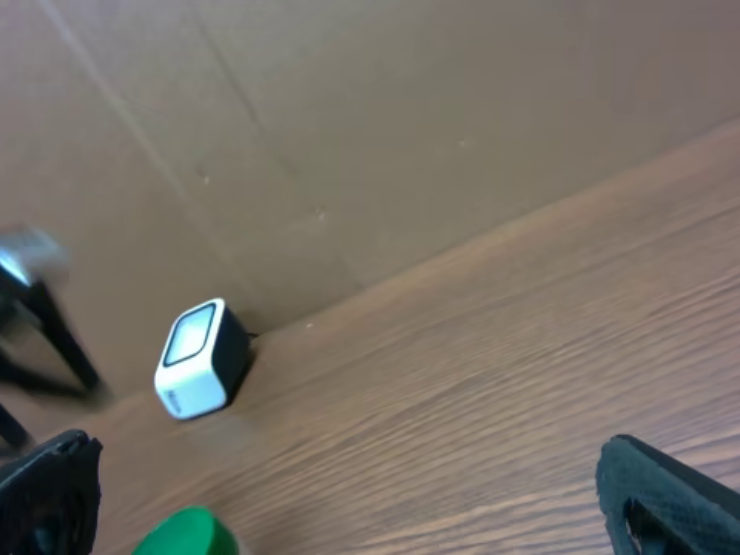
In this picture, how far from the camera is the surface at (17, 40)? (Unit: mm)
553mm
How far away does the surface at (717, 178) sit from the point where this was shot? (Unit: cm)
46.7cm
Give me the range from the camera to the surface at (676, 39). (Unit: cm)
50.9cm
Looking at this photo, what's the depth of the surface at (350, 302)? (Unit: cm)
64.7cm
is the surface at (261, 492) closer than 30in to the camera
yes
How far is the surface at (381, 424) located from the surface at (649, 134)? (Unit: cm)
43.3cm
